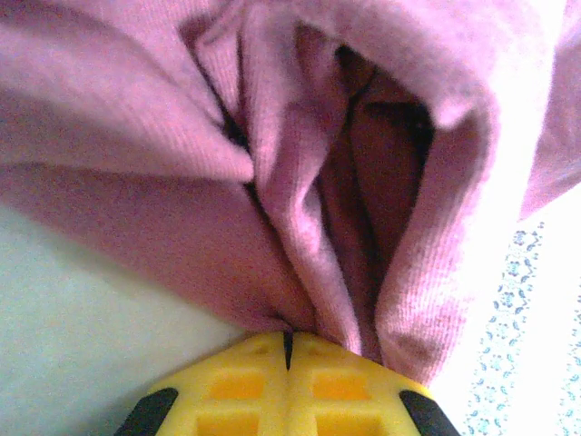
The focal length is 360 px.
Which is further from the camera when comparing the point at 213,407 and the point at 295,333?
the point at 295,333

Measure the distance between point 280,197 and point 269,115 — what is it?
1.6cm

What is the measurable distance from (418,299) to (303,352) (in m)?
0.028

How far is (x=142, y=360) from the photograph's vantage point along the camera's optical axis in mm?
64

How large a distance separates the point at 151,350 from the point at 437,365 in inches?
2.20

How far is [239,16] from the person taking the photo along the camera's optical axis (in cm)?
6.5

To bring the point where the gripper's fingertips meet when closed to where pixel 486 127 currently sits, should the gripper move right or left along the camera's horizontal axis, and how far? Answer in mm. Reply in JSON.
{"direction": "right", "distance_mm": 30}

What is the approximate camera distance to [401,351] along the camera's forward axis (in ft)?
0.240

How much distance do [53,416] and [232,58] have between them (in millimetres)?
66

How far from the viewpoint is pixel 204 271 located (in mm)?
72

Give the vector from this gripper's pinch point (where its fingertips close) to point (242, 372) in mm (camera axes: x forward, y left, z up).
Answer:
(-22, 9, 4)

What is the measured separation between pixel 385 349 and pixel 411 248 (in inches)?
1.02

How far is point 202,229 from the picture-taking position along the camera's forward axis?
7.0 centimetres

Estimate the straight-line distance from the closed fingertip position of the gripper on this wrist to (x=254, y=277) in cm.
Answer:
2.7

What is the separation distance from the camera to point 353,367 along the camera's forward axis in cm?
7.2

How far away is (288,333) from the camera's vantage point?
90 millimetres

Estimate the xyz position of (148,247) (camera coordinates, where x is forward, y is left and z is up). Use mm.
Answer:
(64, 24, -5)

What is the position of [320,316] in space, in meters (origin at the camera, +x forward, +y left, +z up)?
(0.081, -0.008, -0.022)

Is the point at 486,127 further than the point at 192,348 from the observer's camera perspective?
No

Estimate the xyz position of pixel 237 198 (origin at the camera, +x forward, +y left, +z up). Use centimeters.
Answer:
(7.5, 1.0, 0.5)

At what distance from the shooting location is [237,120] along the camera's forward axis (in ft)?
0.234

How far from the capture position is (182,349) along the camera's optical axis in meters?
0.072

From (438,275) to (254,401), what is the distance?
0.039 m
